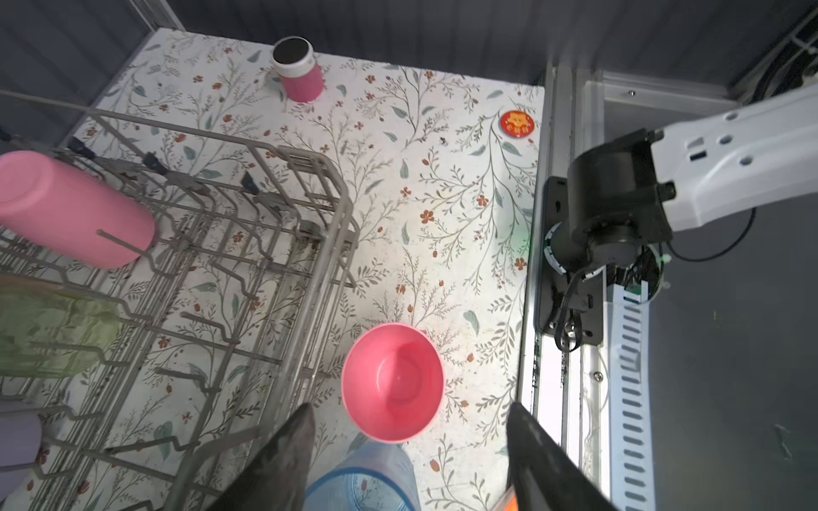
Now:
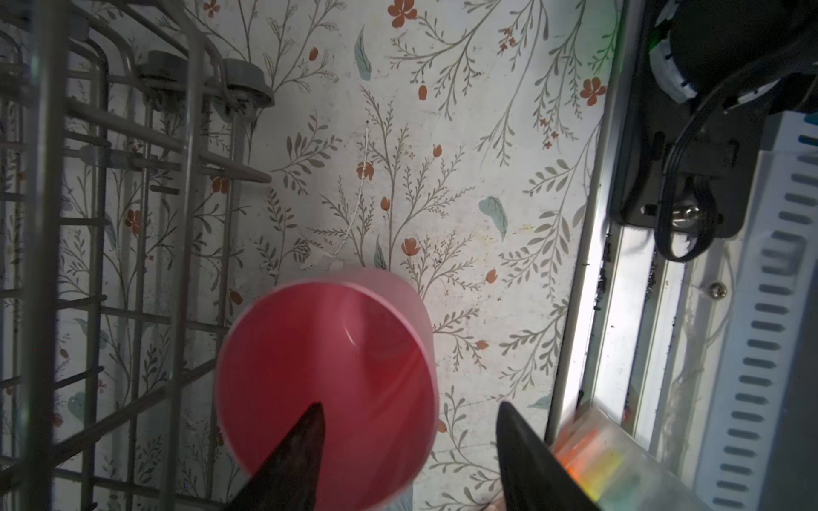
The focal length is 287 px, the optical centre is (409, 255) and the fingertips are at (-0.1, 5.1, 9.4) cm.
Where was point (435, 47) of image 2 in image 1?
[442, 234]
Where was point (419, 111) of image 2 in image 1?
[432, 262]
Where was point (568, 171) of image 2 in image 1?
[511, 301]
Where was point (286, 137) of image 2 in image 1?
[358, 266]
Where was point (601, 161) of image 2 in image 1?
[528, 298]
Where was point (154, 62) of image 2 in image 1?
[307, 225]
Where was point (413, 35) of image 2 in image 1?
[432, 227]
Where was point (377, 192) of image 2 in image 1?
[406, 301]
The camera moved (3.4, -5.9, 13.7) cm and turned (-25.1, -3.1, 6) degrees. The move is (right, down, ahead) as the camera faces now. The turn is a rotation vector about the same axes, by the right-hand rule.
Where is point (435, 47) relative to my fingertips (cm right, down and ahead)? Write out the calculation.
Match in image 1: (442, 234)
Lens distortion: small, but non-square pixels can throw off triangulation
Depth ≈ 18.5 cm
Right of the camera ≈ 1.7 cm
Down from the camera ≈ -12.6 cm
From the fingertips = (right, down, depth) − fingertips = (1.7, -12.6, 18.5) − (-0.1, 5.1, 9.4) = (1.8, -17.7, 9.1) cm
Is that point where the fingertips would close? no
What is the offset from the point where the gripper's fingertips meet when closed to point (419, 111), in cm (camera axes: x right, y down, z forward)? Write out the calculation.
Match in image 1: (432, 262)
Lens distortion: small
With the camera's turn undone = (432, 262) rotated by (25.1, 3.1, -6) degrees = (444, 125)
Disparity in x = 444 − 419 = 25 px
Pixels from centre = 444 − 409 = 35 px
Depth = (focal length × move right − pixels from centre × move ahead) ÷ disparity = (287 × 3.4 − 35 × 13.7) ÷ 25 = (975.8 − 479.5) ÷ 25 = 496.3 ÷ 25 = 19.9 cm
Right of the camera ≈ 0.7 cm
Down from the camera ≈ -9.3 cm
From the fingertips = (right, down, depth) − fingertips = (0.7, -9.3, 19.9) − (-0.1, 5.1, 9.4) = (0.8, -14.4, 10.5) cm
Is that point where the fingertips would close? no
